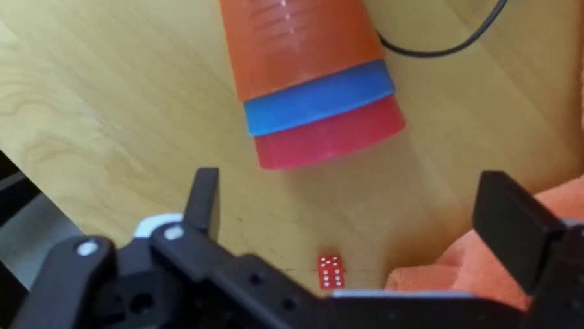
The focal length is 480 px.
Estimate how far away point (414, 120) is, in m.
0.274
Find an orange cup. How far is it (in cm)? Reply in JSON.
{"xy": [302, 34], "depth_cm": 20.5}
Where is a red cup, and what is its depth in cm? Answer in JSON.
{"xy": [328, 138], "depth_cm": 20.5}
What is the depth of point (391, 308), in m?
0.092
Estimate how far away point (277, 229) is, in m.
0.303
